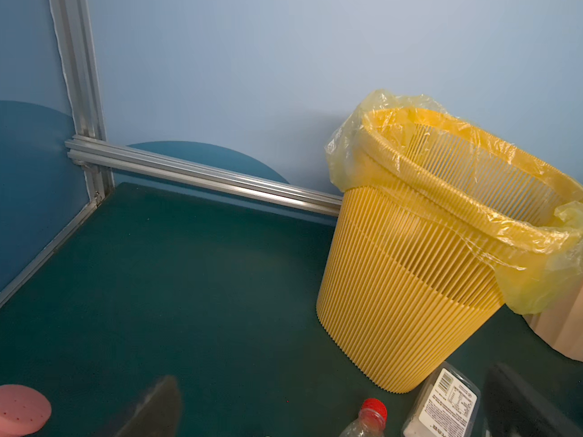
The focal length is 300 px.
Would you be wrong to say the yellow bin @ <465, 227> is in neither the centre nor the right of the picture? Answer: yes
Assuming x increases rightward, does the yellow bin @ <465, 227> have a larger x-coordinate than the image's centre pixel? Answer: yes
